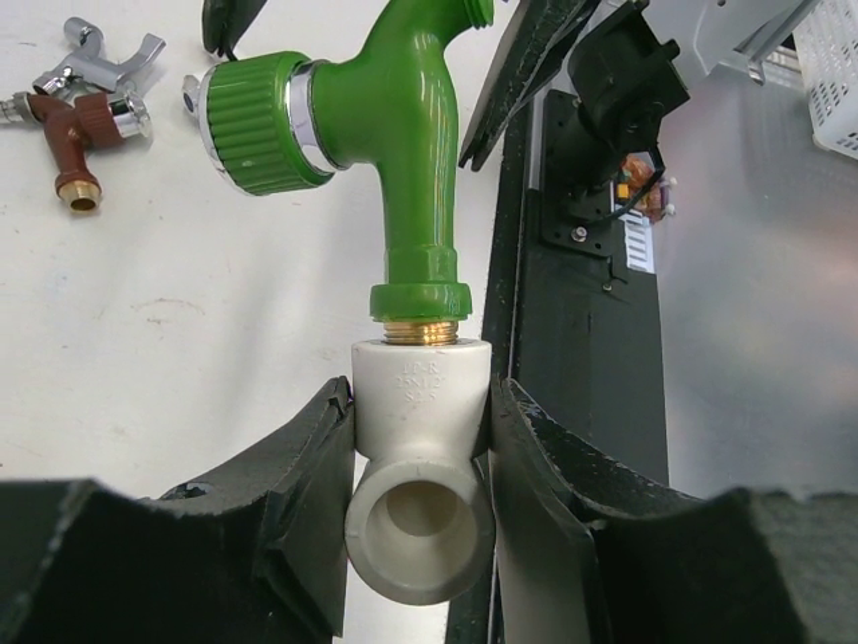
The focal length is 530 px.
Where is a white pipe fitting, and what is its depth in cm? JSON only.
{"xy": [418, 519], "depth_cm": 12.5}
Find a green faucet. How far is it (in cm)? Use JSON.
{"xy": [287, 120], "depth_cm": 14.4}
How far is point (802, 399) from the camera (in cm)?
47.9
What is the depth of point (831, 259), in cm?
56.8
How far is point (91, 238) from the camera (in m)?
0.373
